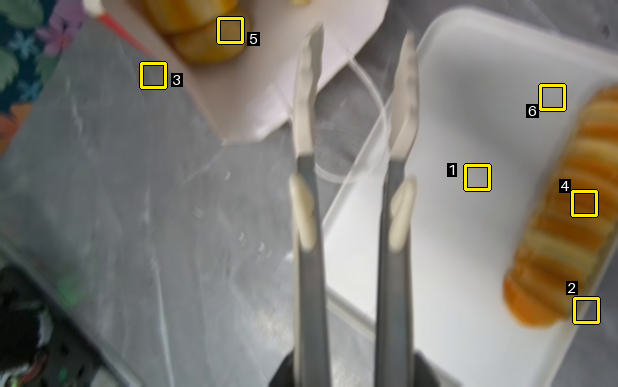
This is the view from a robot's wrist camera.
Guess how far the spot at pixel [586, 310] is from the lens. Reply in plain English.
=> The distance from the camera to the spot at pixel [586, 310] is 195 mm.
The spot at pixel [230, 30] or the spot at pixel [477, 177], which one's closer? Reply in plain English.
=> Of the spot at pixel [230, 30] and the spot at pixel [477, 177], the one nearer the lens is the spot at pixel [477, 177].
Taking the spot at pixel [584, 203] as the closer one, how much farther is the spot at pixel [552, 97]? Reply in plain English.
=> Seen from the camera, the spot at pixel [552, 97] lies further off than the spot at pixel [584, 203] by about 49 mm.
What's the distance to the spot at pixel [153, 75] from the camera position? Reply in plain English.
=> The estimated depth of the spot at pixel [153, 75] from the camera is 432 mm.
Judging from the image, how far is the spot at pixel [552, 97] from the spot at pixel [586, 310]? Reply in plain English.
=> The spot at pixel [586, 310] lies at a distance from the spot at pixel [552, 97] of about 175 mm.
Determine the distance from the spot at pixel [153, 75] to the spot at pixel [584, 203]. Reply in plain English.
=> The estimated distance from the spot at pixel [584, 203] to the spot at pixel [153, 75] is 504 mm.
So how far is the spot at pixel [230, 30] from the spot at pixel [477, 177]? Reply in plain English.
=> Taking depth into account, the spot at pixel [230, 30] and the spot at pixel [477, 177] are 279 mm apart.
